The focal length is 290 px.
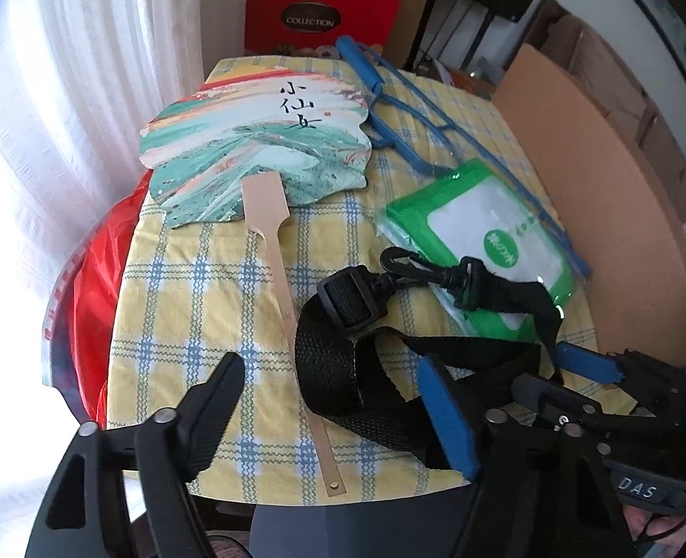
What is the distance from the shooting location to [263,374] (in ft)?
0.442

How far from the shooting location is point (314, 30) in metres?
0.421

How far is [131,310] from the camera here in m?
0.133

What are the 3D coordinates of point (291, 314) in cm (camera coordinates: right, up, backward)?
(-2.6, -1.8, -14.8)

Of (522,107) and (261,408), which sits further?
(522,107)

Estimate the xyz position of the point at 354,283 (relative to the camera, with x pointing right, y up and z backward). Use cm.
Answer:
(0.6, -0.2, -15.0)

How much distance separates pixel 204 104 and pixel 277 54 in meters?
0.408

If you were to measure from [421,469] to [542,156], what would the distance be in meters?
0.325

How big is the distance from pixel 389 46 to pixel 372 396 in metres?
0.744

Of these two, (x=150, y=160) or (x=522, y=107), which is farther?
(x=522, y=107)

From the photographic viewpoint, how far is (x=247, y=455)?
0.384 ft

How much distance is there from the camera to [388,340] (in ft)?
0.499

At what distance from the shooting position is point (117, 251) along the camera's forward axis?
238mm

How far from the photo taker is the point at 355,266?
0.548ft

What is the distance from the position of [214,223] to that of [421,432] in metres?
0.160

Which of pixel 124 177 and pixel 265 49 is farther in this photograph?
pixel 265 49

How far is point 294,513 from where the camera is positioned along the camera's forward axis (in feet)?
0.455

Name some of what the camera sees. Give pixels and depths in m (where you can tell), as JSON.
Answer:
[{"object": "marbled green-and-white paper fan", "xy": [258, 151], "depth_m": 0.185}, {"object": "green-and-white plastic pouch", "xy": [480, 240], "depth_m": 0.175}, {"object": "tall brown cardboard box", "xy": [617, 203]}]
